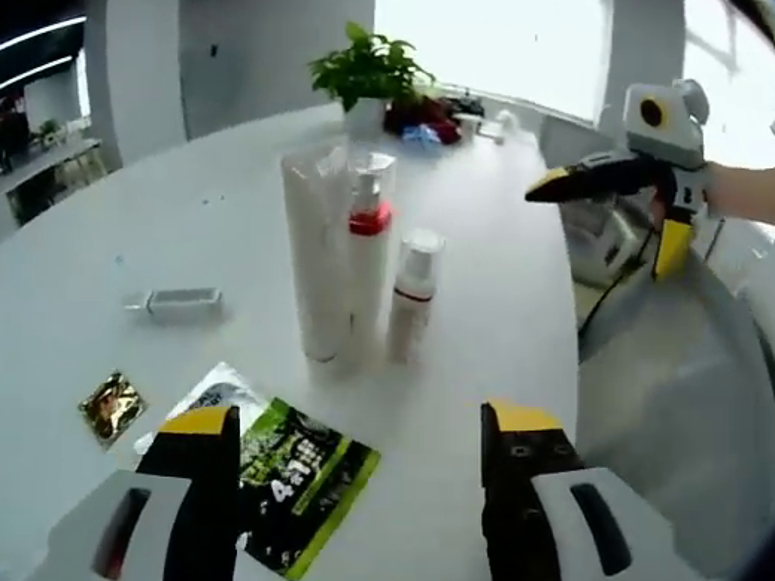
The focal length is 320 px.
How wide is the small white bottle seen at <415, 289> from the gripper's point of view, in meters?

Around 0.026 m

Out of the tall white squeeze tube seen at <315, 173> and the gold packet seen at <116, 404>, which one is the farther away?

The gold packet

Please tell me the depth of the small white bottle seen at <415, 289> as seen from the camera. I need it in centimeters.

Around 21.5 cm

